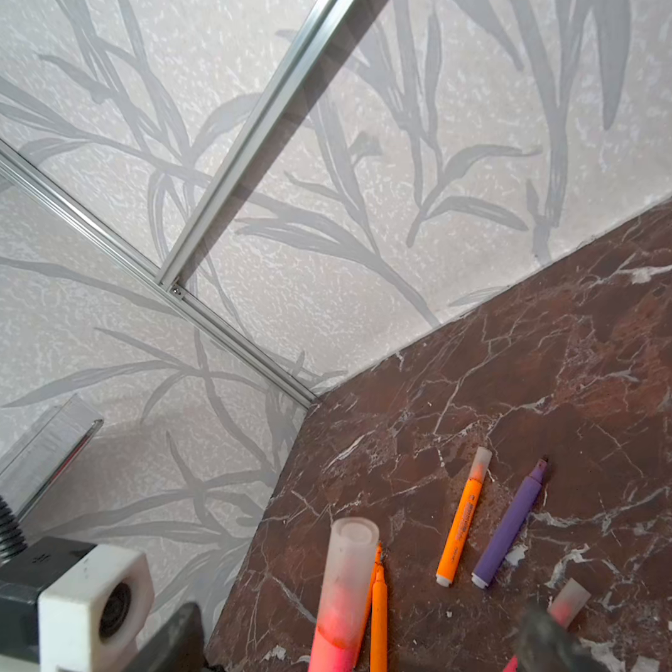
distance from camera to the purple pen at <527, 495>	0.371m
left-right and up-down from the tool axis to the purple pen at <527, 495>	0.155m right; 0.164m down
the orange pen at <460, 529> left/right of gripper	Right
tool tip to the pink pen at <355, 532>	0.040m
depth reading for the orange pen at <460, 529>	0.406m
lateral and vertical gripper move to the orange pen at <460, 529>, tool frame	0.105m right; 0.215m down
